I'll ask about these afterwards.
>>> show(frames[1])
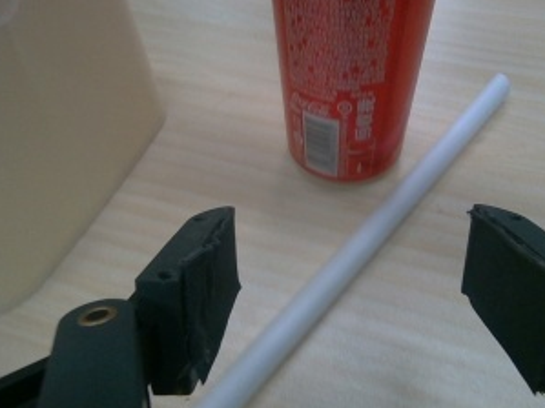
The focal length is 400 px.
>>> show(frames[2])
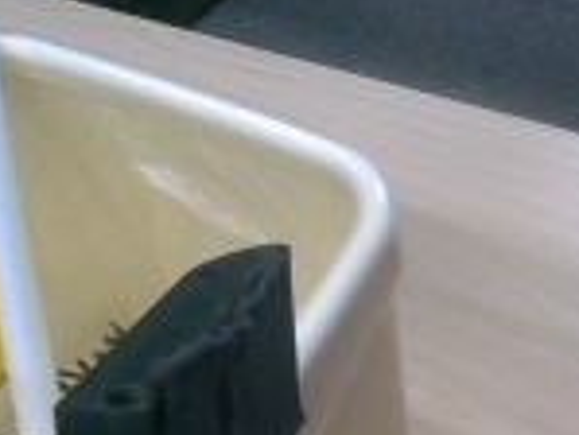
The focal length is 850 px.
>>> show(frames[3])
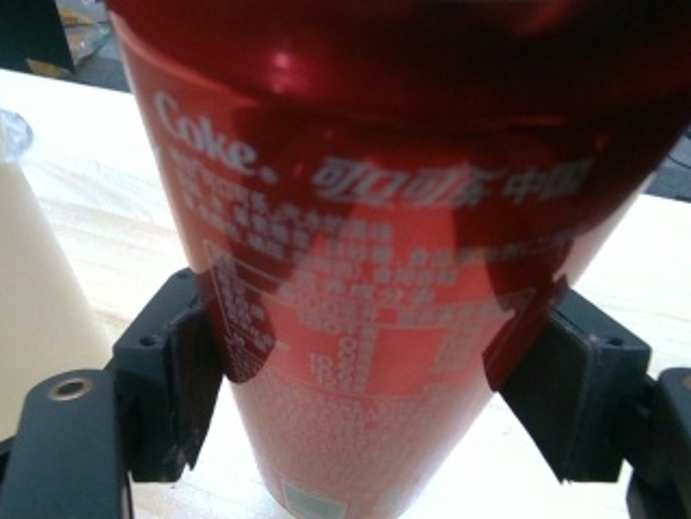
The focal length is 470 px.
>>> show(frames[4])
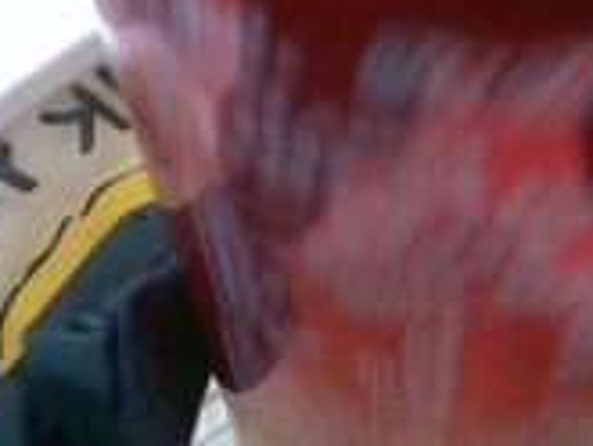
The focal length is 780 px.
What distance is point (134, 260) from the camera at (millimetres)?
About 85mm from the camera.
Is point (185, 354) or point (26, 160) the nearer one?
That's point (185, 354).
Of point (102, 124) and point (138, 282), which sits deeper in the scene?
Point (102, 124), by depth.
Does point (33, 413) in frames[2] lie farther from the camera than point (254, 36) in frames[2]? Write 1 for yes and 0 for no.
0
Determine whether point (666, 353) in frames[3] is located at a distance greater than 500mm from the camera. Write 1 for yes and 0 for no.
0
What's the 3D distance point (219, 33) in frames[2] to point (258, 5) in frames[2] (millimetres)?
approx 106mm
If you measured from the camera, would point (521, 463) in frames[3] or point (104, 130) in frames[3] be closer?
The closer one is point (521, 463) in frames[3].
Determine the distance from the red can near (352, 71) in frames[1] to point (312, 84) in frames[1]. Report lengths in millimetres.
approx 16mm
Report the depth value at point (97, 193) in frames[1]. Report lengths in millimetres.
Point (97, 193) in frames[1] sits about 185mm away.
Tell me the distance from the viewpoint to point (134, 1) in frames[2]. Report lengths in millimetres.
The depth is 1701mm.
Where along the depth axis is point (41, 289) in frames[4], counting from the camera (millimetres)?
Roughly 174mm from the viewpoint.
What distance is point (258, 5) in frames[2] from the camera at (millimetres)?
Maybe 1711mm.
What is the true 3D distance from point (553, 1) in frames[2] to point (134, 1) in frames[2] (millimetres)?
Best guess: 793mm.
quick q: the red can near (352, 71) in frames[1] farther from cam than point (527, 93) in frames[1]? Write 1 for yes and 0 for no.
0
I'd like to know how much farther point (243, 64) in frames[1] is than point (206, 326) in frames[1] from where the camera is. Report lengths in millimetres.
164mm behind.
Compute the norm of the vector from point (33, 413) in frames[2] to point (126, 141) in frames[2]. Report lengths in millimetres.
I get 81mm.
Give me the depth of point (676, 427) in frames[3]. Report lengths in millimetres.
The camera is 61mm from point (676, 427) in frames[3].
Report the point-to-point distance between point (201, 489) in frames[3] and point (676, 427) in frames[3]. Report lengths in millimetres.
Best guess: 163mm.
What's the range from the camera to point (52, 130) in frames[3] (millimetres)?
About 316mm from the camera.
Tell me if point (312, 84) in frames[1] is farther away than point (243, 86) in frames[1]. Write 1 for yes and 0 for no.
0
